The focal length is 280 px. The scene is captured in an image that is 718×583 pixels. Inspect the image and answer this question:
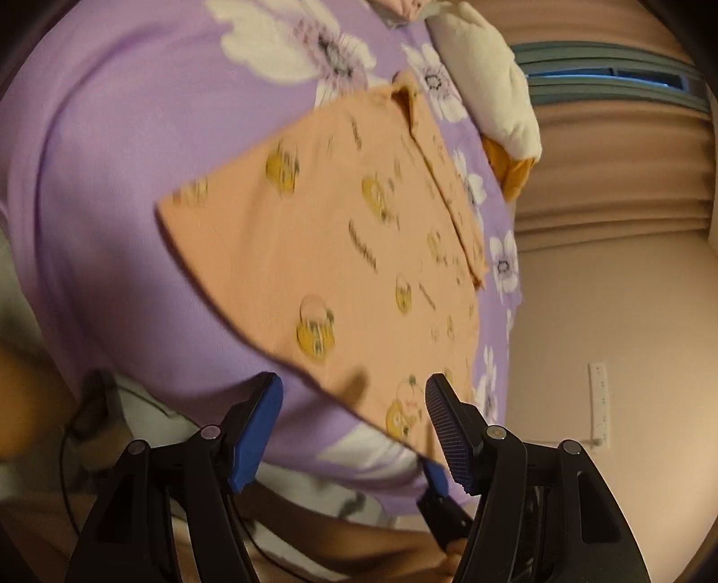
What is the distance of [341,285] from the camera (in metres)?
0.139

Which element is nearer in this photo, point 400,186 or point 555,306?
point 400,186

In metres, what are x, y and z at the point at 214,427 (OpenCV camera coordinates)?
(-0.044, 0.037, 0.072)

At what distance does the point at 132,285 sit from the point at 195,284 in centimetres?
2.3

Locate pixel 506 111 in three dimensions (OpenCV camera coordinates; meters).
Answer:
(0.367, -0.479, 0.489)

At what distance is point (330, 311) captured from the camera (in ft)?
0.432

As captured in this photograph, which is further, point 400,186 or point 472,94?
point 472,94

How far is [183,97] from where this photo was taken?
7.0 cm

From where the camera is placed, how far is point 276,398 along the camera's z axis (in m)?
0.104

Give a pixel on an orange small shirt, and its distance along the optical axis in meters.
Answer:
(350,251), 0.147 meters

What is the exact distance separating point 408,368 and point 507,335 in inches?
31.81

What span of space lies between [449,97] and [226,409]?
0.724 m

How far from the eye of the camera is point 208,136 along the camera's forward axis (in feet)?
0.271

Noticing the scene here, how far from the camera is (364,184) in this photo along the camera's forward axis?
16.5cm

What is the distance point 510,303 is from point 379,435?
920 mm

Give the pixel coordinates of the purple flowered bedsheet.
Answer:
[112,189]

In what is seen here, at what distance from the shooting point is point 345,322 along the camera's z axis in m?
0.139

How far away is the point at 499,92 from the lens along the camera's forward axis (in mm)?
455

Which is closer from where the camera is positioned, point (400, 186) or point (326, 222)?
point (326, 222)
